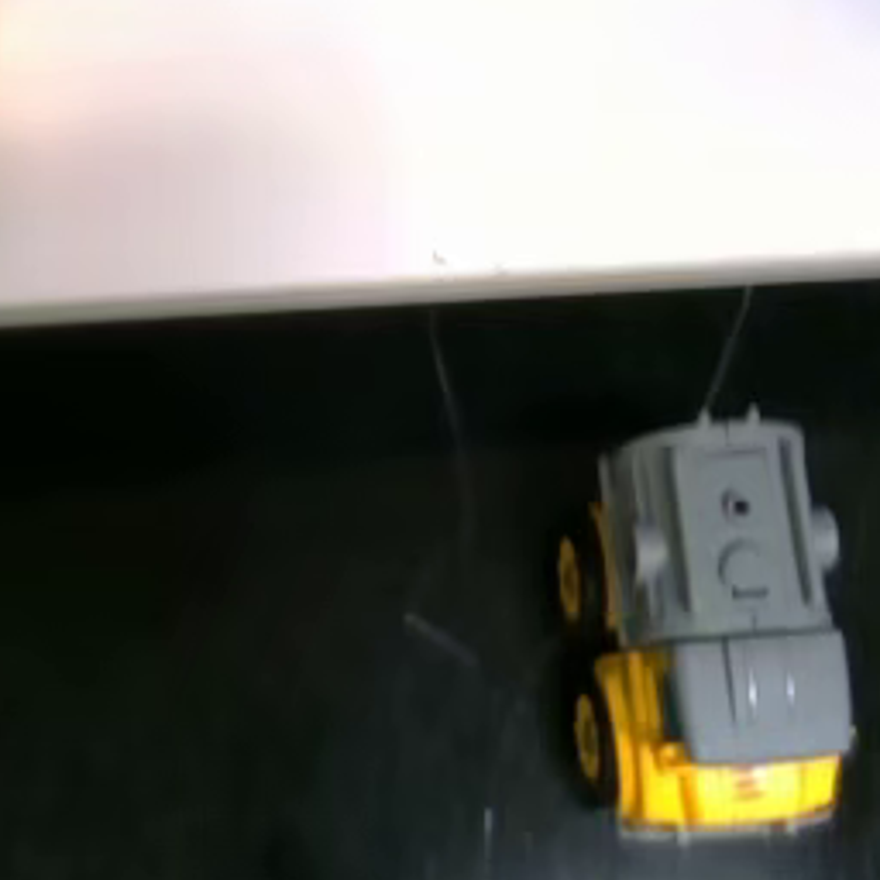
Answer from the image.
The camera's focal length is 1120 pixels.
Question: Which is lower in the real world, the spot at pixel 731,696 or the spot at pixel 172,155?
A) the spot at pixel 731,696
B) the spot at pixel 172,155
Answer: A) the spot at pixel 731,696

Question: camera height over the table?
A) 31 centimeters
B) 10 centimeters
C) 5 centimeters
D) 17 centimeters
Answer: A) 31 centimeters

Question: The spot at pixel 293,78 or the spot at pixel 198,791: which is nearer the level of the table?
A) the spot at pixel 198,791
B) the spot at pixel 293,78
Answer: A) the spot at pixel 198,791

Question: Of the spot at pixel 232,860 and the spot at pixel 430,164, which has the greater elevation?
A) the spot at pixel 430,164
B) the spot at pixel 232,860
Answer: A) the spot at pixel 430,164

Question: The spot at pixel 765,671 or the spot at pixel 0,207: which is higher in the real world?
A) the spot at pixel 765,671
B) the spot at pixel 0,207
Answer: B) the spot at pixel 0,207

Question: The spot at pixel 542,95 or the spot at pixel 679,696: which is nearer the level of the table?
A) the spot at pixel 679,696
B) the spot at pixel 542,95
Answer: A) the spot at pixel 679,696

